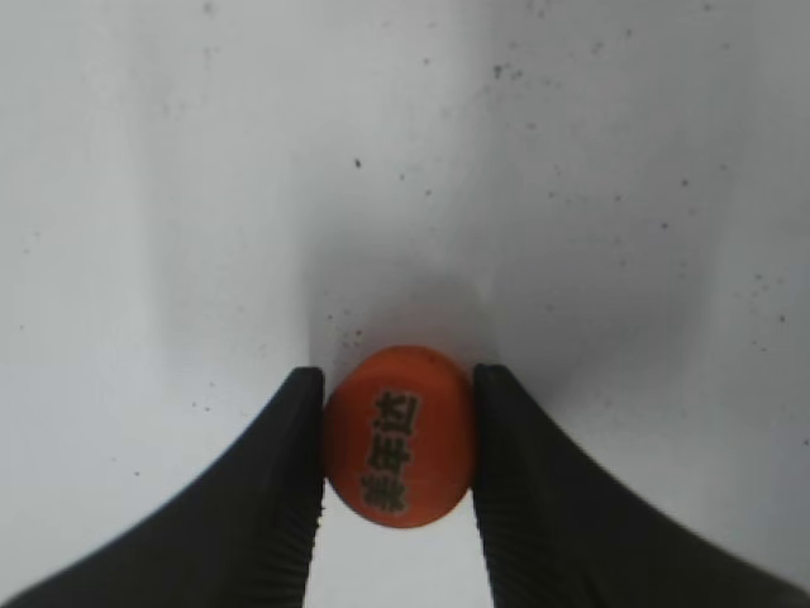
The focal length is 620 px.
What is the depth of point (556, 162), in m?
0.11
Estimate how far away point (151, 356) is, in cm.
13.9
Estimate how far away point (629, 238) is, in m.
0.11
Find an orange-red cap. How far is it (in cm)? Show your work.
Position in the image: (399, 435)
Edge pixels: (398, 346), (398, 528)
Size in the image = 528 − 346 = 182 px
Physical size ≈ 3.2 cm
Depth = focal length × physical size / size in the image = 620 × 3.2 / 182 = 10.9 cm
